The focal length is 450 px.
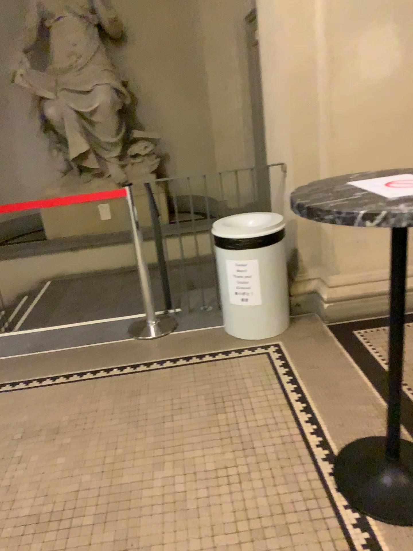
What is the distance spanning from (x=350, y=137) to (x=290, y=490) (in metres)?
1.96

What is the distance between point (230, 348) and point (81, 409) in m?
0.94

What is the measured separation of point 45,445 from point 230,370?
3.39 feet

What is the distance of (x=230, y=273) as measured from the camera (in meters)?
2.76

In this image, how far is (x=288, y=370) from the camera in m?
2.49

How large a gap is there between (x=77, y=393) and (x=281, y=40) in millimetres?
2341

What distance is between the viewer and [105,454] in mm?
2025

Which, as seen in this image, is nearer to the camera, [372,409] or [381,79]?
[372,409]

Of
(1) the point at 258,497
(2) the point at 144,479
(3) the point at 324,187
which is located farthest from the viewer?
(2) the point at 144,479

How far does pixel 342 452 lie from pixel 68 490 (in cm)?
113

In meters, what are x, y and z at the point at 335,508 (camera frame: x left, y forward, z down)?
(-0.47, 1.62, 0.86)

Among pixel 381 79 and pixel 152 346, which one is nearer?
pixel 381 79

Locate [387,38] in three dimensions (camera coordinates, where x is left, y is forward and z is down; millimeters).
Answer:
(-1006, 2508, -1277)

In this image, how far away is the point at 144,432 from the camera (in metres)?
2.14

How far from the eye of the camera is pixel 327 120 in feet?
8.82

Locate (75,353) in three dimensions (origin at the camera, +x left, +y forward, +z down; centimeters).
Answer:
(86, 298, 55)

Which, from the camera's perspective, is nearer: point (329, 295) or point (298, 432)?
point (298, 432)

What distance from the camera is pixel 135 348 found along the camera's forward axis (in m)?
2.96

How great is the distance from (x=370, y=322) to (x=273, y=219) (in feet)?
3.01

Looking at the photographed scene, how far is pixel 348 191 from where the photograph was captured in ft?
4.54

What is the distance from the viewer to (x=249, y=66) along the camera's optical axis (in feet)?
15.5

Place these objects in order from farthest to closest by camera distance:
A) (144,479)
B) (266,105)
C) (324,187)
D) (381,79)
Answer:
1. (266,105)
2. (381,79)
3. (144,479)
4. (324,187)

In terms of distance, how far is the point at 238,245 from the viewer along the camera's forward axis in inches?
106
